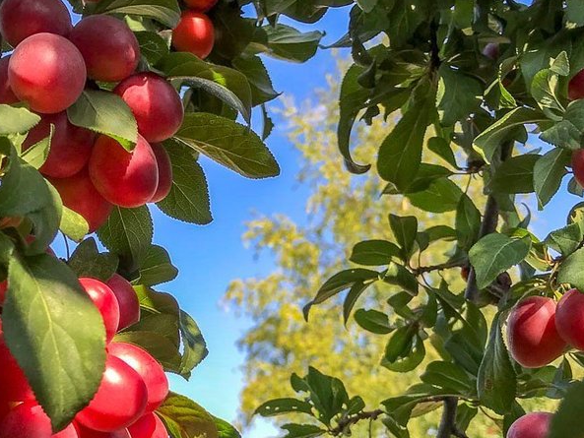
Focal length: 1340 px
For the green leaf @ <53, 334>, the width is 1.1 inches.
